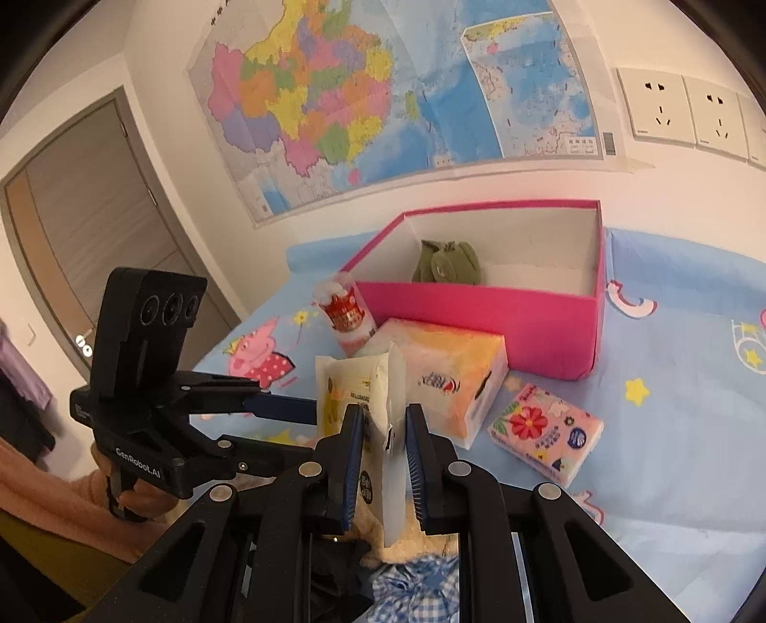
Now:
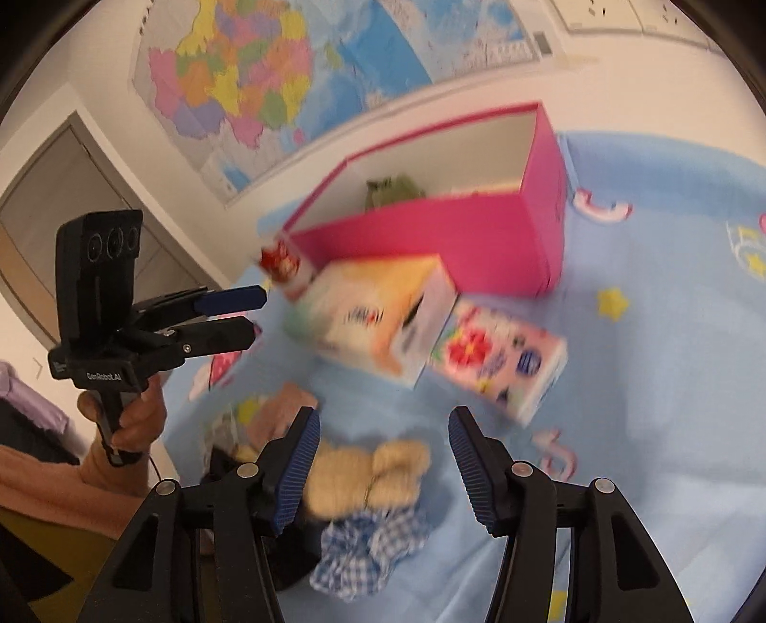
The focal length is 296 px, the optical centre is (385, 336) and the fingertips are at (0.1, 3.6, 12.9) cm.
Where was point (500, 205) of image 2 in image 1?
[572, 305]
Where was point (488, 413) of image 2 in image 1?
[539, 475]
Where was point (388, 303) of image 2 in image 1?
[464, 376]
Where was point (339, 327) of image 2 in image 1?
[413, 388]
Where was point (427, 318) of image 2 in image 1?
[489, 390]
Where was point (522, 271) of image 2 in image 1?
[571, 359]
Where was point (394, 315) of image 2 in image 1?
[469, 387]
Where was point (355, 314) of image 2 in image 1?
[431, 380]
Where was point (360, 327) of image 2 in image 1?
[436, 393]
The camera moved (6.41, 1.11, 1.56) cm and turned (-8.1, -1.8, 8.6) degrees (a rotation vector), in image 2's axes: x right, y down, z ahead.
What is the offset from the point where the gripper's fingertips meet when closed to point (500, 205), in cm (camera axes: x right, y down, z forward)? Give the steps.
Same point in image 1: (572, 305)
Lens distortion: too large to triangulate
Depth by eye ≈ 14.5 cm
Right of the camera ≈ 6.5 cm
Down from the camera ≈ -7.3 cm
Offset = (right, down, depth) − fingertips = (6.5, -7.3, 14.5) − (0.1, 3.6, 12.9) = (6.4, -10.9, 1.6) cm
Between the fingers? no
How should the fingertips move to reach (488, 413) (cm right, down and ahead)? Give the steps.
Same point in image 1: (539, 475)
Lens distortion: too large to triangulate
Depth by eye ≈ 17.1 cm
Right of the camera ≈ 6.4 cm
Down from the camera ≈ 4.7 cm
Offset = (right, down, depth) − fingertips = (6.4, 4.7, 17.1) − (0.1, 3.6, 12.9) = (6.3, 1.1, 4.2) cm
Between the fingers? no
